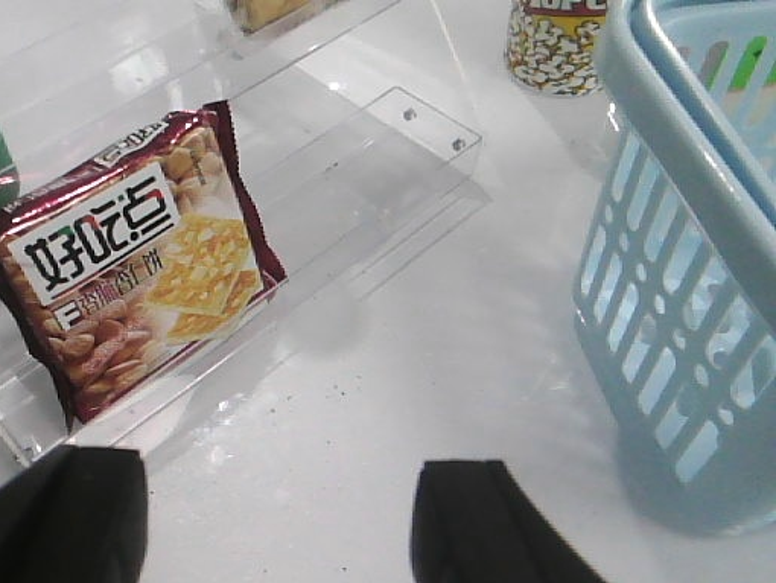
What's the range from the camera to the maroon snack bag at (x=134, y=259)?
36.2 centimetres
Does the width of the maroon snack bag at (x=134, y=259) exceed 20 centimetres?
no
